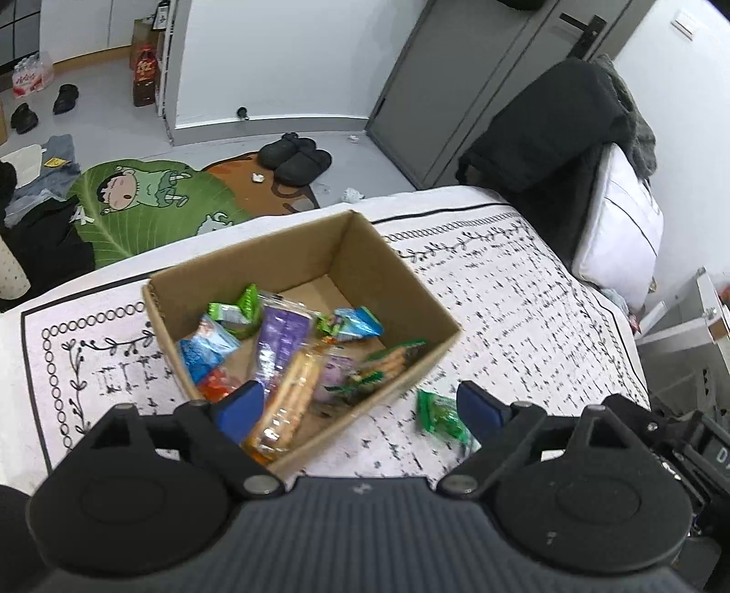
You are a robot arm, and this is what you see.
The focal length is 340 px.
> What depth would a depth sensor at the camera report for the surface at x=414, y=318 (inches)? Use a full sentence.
The depth at the surface at x=414, y=318 is 11.9 in.
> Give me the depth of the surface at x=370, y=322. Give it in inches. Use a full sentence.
Along the camera's viewing axis, the surface at x=370, y=322 is 13.0 in out.
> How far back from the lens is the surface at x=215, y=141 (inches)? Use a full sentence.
From the lens, the surface at x=215, y=141 is about 44.0 in away.
